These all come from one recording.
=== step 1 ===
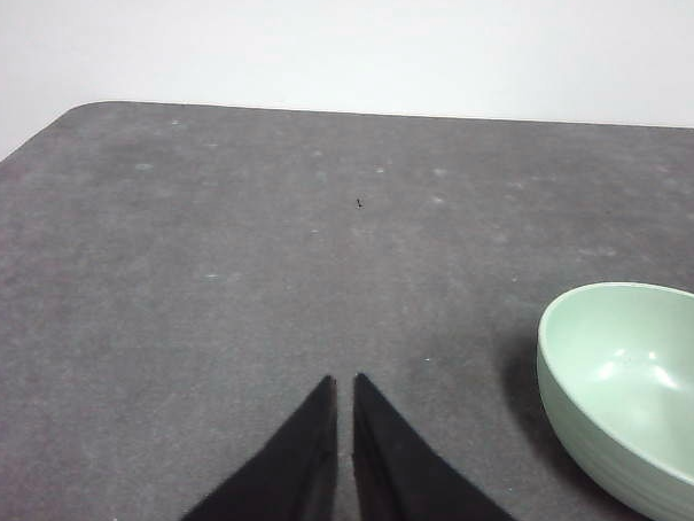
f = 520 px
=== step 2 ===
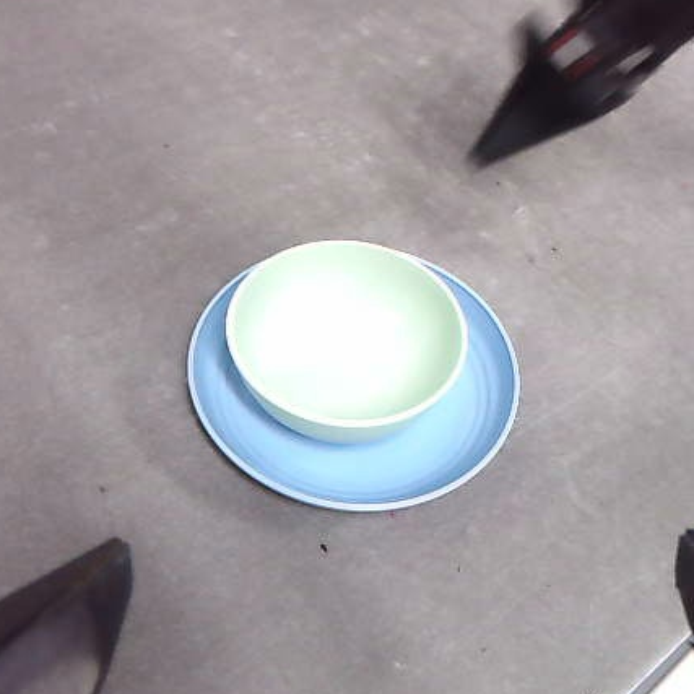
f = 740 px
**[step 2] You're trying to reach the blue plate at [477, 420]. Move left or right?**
To line up with the blue plate at [477, 420], the gripper must shift right.

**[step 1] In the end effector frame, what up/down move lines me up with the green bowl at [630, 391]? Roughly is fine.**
In the wrist view, the vertical jog that puts the tool tip in line with the green bowl at [630, 391] is 4 inches down.

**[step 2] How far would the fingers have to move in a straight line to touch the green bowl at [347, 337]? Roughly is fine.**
The green bowl at [347, 337] lies roughly 14 inches from the fingertips.

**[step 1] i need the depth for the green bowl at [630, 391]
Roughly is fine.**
The range from the camera to the green bowl at [630, 391] is 11 inches.

